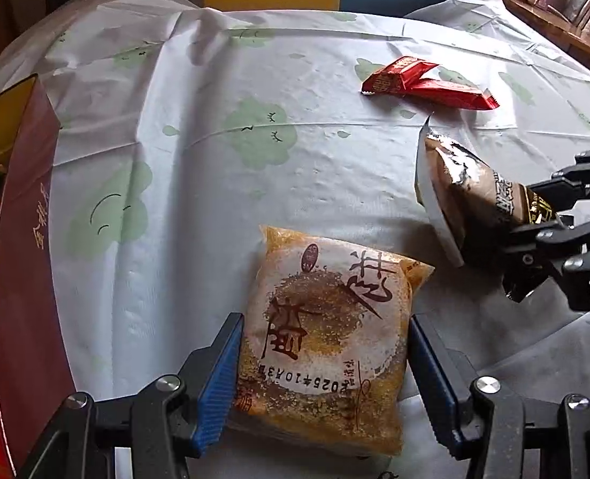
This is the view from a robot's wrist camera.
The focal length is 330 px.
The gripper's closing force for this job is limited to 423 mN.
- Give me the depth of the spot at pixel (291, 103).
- It's roughly 8.6 in from the lens.
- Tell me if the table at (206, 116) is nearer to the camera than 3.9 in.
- Nope
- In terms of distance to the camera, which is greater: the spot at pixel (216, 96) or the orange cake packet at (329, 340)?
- I think the spot at pixel (216, 96).
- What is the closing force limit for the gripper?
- The closing force limit is 423 mN.
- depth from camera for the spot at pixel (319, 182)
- Around 6.9 in.
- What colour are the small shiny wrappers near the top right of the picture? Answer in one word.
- Red
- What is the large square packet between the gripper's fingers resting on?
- It is resting on the pale cloth that covers the table.
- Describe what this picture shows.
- A black gripper with blue on one finger is around a wrapped food packet on a pale covered table, while another black gripper at the right holds a shiny packet and small wrappers lie nearby.
